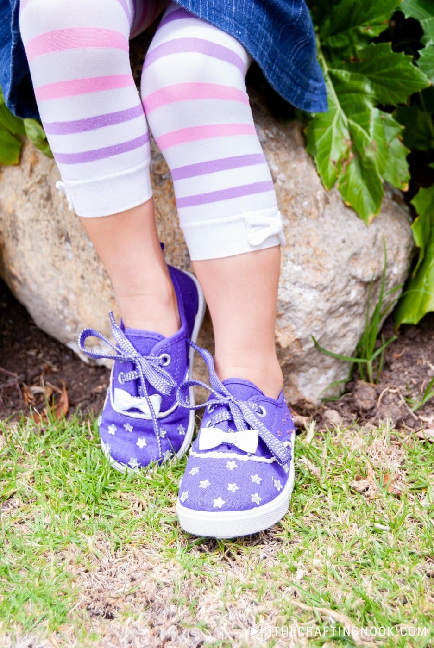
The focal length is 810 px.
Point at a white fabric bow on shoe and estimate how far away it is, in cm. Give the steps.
Location: (229, 437)
Opposite edges: (199, 437), (258, 440)
Apparent span = sqrt((258 - 199)^2 + (440 - 437)^2) = 59 px
Physical span: about 4.0 cm
Distance = focal length * physical span / apparent span = 810 * 4.0 / 59 = 54.9 cm
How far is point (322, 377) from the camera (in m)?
0.691
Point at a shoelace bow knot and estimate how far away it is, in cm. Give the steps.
Location: (139, 361)
Opposite edges: (90, 328), (165, 395)
Apparent span = sqrt((165 - 90)^2 + (395 - 328)^2) = 101 px
Physical span: about 7.4 cm
Distance = focal length * physical span / apparent span = 810 * 7.4 / 101 = 59.3 cm
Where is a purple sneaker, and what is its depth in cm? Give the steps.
Location: (148, 385)
Opposite edges: (127, 468), (178, 270)
Apparent span = sqrt((178 - 127)^2 + (468 - 270)^2) = 204 px
Physical span: about 15.1 cm
Distance = focal length * physical span / apparent span = 810 * 15.1 / 204 = 60.0 cm
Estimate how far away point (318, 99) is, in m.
0.663
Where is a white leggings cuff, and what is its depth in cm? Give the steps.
Location: (234, 234)
Opposite edges: (186, 241), (281, 226)
Apparent span = sqrt((281 - 186)^2 + (241 - 226)^2) = 96 px
Physical span: about 6.6 cm
Distance = focal length * physical span / apparent span = 810 * 6.6 / 96 = 55.7 cm
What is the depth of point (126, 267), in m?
0.588
